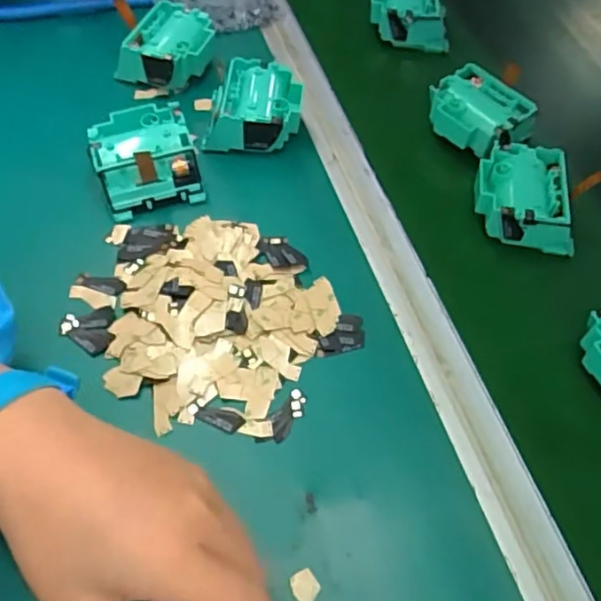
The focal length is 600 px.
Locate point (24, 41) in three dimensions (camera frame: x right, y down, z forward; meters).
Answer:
(-0.279, -0.262, 0.607)

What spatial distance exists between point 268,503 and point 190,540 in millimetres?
115

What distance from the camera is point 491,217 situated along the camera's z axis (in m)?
0.452

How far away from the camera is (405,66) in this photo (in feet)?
1.933

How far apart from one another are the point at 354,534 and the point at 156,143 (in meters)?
0.310

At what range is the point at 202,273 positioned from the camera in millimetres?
426

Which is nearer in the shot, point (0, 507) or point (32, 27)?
point (0, 507)

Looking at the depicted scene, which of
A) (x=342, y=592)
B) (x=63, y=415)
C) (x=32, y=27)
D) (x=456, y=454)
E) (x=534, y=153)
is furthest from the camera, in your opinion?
(x=32, y=27)

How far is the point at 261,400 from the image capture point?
1.272 ft

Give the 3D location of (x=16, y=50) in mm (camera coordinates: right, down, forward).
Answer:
(-289, -254, 610)

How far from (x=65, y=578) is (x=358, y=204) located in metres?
0.332

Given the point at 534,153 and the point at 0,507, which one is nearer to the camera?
the point at 0,507

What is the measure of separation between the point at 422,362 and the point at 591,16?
1.811 feet

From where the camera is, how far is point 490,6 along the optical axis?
73.4 centimetres

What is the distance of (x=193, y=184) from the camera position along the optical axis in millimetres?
463

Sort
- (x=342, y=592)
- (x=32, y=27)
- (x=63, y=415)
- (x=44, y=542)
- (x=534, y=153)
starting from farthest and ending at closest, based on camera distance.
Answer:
(x=32, y=27) > (x=534, y=153) > (x=342, y=592) > (x=63, y=415) > (x=44, y=542)

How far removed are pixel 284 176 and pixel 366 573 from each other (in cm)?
30.7

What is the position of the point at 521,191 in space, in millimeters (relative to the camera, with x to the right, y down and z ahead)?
(170, -83, 460)

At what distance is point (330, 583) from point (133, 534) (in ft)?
0.456

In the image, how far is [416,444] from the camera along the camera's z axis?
378 mm

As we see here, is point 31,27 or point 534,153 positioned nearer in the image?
point 534,153

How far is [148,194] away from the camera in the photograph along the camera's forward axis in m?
0.455

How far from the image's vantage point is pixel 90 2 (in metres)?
0.594
